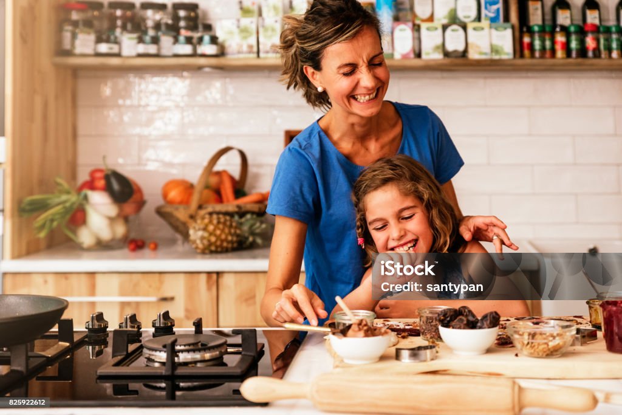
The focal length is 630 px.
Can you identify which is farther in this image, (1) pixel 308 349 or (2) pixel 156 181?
(2) pixel 156 181

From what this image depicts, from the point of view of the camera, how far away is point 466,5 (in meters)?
2.94

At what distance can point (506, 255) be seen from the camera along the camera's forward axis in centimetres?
177

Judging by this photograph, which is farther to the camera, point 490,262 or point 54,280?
point 54,280

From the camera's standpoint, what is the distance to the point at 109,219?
2.85m

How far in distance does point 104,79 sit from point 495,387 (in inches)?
111

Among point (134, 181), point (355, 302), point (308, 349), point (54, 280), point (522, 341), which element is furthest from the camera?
point (134, 181)

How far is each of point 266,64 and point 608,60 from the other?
5.16 feet

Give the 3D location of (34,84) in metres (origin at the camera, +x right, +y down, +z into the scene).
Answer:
(-1.22, -0.54, 2.78)

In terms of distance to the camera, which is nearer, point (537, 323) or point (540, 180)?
point (537, 323)

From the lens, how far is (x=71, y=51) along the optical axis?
117 inches

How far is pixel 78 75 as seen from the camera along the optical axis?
125 inches

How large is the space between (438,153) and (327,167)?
390 mm

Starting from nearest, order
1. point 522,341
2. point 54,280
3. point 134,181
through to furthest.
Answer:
1. point 522,341
2. point 54,280
3. point 134,181

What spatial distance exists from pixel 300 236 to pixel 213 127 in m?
1.58

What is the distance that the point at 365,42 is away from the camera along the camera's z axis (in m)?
1.66

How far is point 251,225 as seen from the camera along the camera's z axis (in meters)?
2.83

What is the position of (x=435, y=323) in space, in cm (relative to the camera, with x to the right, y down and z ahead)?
(23, 22, 118)

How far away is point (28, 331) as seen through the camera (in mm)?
1047

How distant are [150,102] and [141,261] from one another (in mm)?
997

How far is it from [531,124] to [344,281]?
1736mm

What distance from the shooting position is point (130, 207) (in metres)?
2.90

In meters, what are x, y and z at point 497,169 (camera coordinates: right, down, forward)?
(0.93, -0.19, 3.14)
